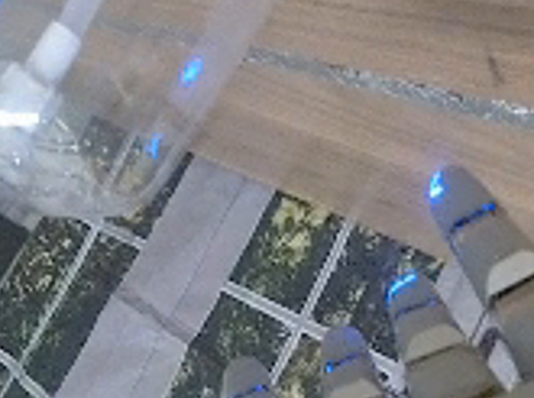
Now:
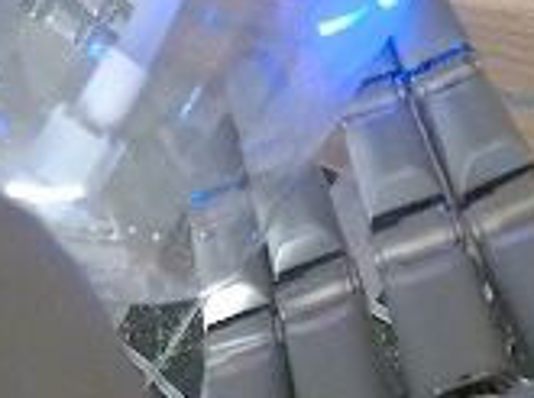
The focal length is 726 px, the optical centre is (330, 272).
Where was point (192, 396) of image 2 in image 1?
[50, 388]
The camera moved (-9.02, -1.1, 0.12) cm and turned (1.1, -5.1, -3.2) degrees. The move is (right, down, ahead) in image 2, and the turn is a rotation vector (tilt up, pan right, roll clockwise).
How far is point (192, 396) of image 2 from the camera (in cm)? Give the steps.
Match in image 1: (50, 388)
Lens distortion: small, but non-square pixels can throw off triangulation
Depth by eye ≈ 85.2 cm
